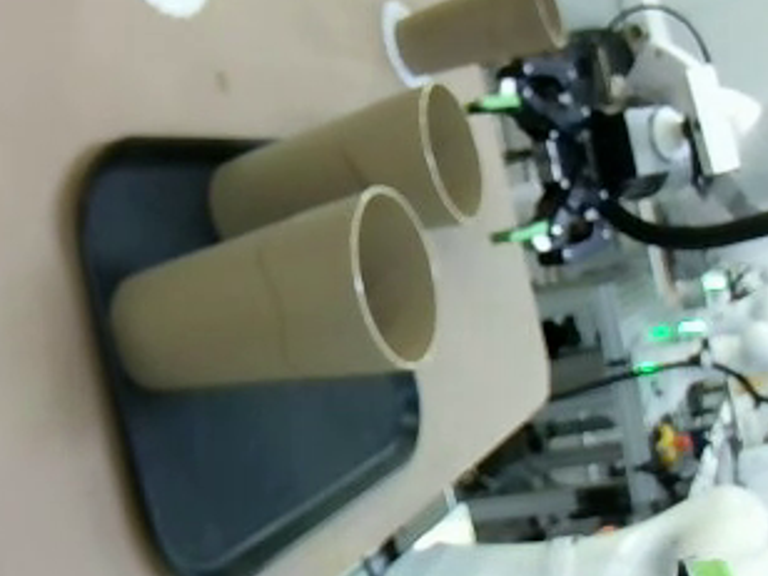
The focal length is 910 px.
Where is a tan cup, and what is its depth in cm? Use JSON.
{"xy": [322, 292], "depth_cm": 39.1}
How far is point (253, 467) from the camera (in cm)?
55.5
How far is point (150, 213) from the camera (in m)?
0.518
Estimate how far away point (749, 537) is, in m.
0.838
